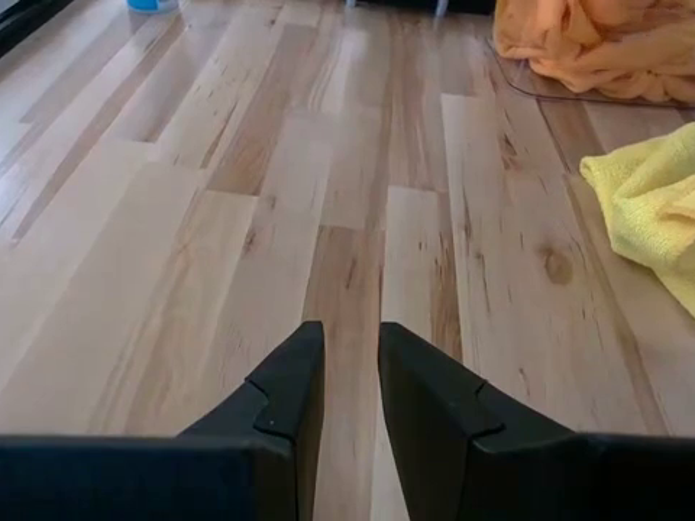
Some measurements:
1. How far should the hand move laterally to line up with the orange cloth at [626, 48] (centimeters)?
My estimate is 26 cm to the right.
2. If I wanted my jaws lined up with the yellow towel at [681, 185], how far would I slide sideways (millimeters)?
184 mm to the right.
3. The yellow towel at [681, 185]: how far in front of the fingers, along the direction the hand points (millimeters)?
Estimated 149 mm.
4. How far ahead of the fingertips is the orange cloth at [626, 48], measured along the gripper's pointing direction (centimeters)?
Looks like 35 cm.
